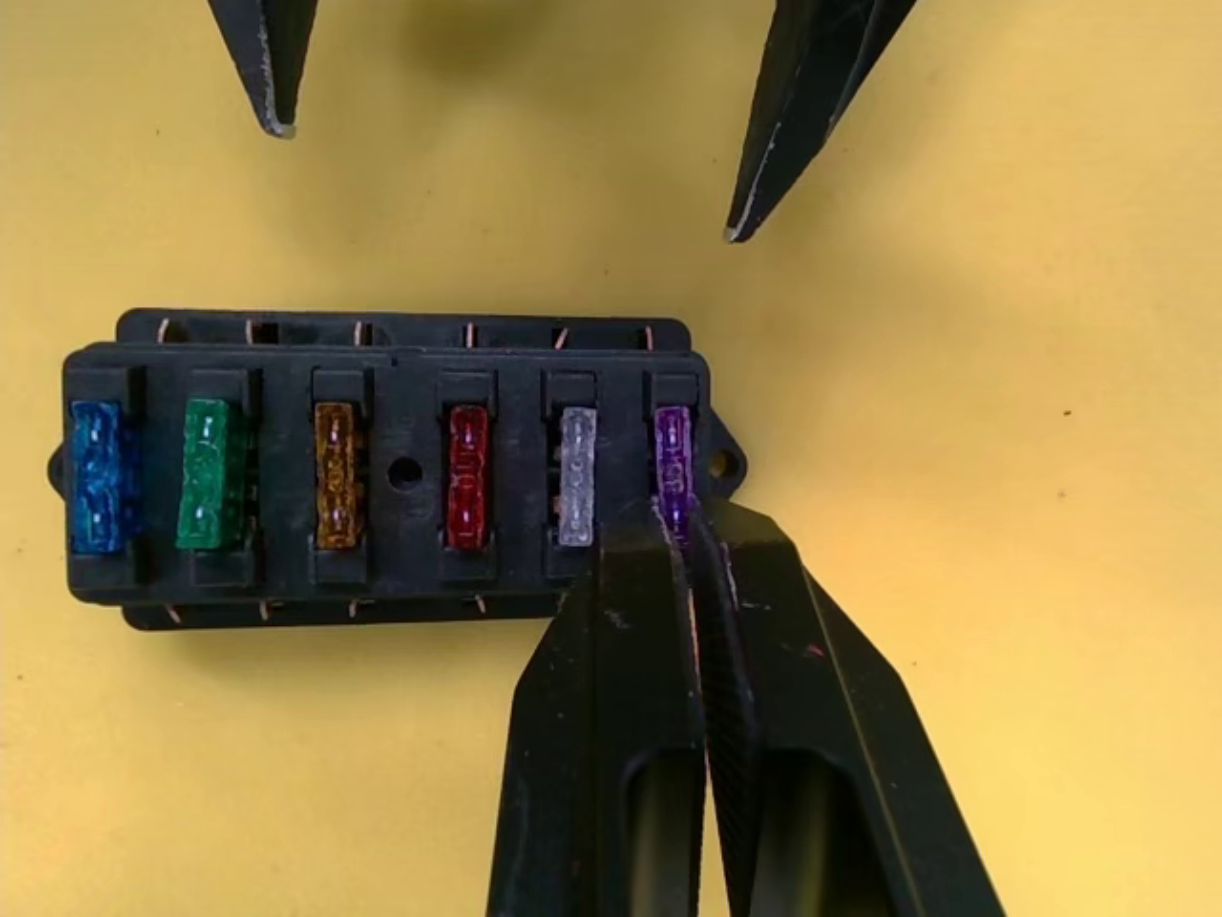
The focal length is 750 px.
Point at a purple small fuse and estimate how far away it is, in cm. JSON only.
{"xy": [673, 421], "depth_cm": 11.4}
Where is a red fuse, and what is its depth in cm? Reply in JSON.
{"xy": [468, 421], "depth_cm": 11.3}
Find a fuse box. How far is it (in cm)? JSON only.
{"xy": [264, 469], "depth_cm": 11.1}
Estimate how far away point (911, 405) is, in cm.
13.7
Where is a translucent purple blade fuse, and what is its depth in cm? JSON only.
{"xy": [579, 421], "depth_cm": 11.2}
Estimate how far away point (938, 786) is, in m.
0.059
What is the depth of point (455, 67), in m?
0.136
